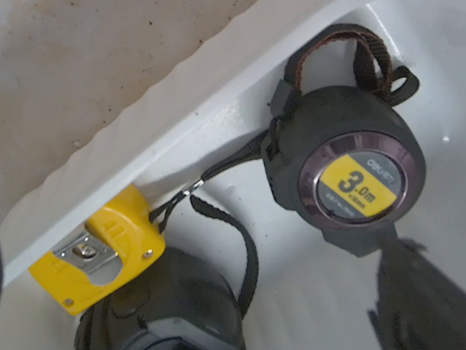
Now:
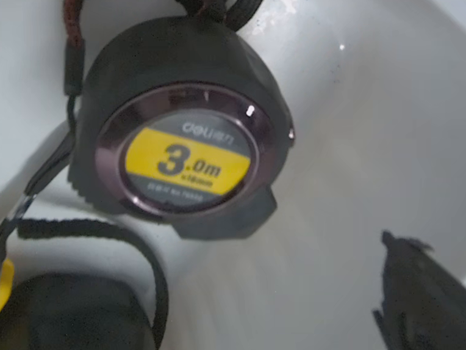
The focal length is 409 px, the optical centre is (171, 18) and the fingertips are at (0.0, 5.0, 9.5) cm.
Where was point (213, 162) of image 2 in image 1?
[373, 191]
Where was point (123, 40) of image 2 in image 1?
[327, 94]
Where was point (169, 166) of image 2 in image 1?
[346, 185]
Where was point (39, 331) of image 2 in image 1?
[177, 289]
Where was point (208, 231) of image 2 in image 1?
[344, 241]
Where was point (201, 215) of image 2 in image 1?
[347, 227]
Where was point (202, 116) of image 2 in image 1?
[382, 158]
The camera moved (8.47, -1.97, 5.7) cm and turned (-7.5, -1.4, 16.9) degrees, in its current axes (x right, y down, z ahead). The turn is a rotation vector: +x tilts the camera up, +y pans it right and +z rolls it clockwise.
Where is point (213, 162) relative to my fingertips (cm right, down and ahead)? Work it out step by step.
Same point in image 1: (373, 191)
Lens distortion: small
Corrected for the turn = (373, 191) rotated by (7.5, 1.4, -16.9) degrees = (411, 69)
Shift in x = 411 − 213 = 198 px
Pixels from centre = 411 − 171 = 240 px
Depth = (focal length × move right − pixels from centre × move ahead) ÷ shift = (409 × 8.47 − 240 × 5.7) ÷ 198 = (3464.23 − 1368) ÷ 198 = 2096.23 ÷ 198 = 10.6 cm
Right of the camera ≈ 1.1 cm
Down from the camera ≈ 3.5 cm
From the fingertips = (right, down, depth) − fingertips = (1.1, 3.5, 10.6) − (0.0, 5.0, 9.5) = (1.1, -1.5, 1.1) cm
Between the fingers? no
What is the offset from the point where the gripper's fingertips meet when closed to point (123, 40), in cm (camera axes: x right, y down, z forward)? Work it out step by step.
Same point in image 1: (327, 94)
Lens distortion: small
Corrected for the turn = (327, 94) rotated by (7.5, 1.4, -16.9) degrees = (345, -9)
Shift in x = 345 − 123 = 222 px
Pixels from centre = 345 − 171 = 174 px
Depth = (focal length × move right − pixels from centre × move ahead) ÷ shift = (409 × 8.47 − 174 × 5.7) ÷ 222 = (3464.23 − 991.8) ÷ 222 = 2472.43 ÷ 222 = 11.1 cm
Right of the camera = (x − centre x) × depth ÷ focal length = (123 − 171) × 11.1 ÷ 409 = -1.3 cm
Down from the camera = (y − centre y) × depth ÷ focal length = (40 − 18) × 11.1 ÷ 409 = 0.6 cm
From the fingertips = (right, down, depth) − fingertips = (-1.3, 0.6, 11.1) − (0.0, 5.0, 9.5) = (-1.3, -4.4, 1.6) cm
Between the fingers? no
